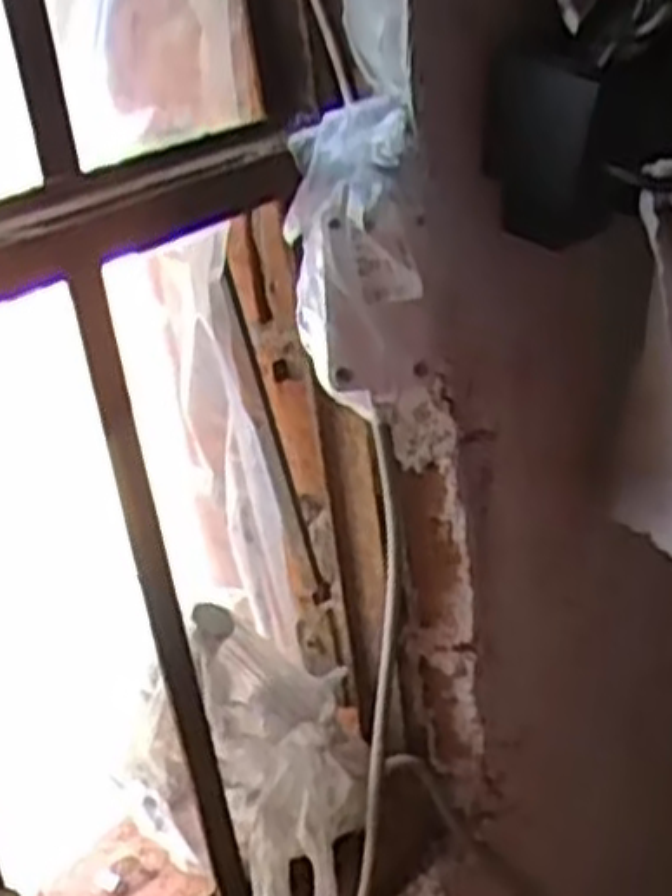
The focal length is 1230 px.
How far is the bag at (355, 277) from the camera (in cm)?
60.5
